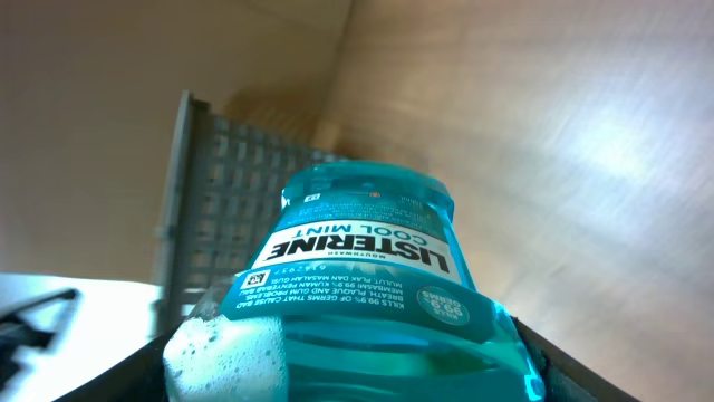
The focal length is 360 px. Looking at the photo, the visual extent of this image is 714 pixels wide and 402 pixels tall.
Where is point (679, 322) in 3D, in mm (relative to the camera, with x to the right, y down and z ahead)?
(194, 72, 213)

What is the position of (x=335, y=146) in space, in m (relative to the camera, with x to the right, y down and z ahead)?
(-0.036, -0.105, 0.713)

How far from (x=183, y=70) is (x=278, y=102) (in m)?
0.19

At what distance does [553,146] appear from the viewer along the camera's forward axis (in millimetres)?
301

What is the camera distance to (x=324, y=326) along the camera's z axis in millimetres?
63

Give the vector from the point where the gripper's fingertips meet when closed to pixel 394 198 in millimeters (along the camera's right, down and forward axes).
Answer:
(12, -35, 10)

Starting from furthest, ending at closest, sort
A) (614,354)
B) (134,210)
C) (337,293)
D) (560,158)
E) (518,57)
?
(134,210) > (518,57) > (560,158) > (614,354) > (337,293)

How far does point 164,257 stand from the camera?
0.41 metres

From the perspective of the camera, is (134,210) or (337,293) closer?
(337,293)

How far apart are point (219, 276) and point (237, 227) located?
67 mm

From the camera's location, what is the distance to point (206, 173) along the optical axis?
16.82 inches

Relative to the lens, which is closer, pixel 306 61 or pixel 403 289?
pixel 403 289

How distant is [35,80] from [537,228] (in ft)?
2.69

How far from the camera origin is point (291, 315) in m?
0.06

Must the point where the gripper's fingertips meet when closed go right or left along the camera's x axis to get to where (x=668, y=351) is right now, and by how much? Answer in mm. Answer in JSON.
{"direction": "right", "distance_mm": 190}

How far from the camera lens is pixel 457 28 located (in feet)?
1.42

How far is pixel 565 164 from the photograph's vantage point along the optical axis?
290 mm

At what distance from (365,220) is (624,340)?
242 mm

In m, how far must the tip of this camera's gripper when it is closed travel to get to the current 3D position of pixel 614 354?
0.24

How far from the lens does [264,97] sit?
780 mm

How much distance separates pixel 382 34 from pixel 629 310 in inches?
20.65

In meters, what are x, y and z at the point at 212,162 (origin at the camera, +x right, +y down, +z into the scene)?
(-0.167, -0.045, 0.429)

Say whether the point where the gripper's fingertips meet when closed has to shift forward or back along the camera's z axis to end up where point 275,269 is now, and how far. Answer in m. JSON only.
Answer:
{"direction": "back", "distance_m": 0.018}

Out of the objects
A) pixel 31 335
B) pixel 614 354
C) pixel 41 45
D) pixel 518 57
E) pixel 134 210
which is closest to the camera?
pixel 614 354

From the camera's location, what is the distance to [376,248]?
0.08 meters

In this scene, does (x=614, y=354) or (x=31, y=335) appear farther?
(x=31, y=335)

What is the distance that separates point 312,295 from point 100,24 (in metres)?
0.79
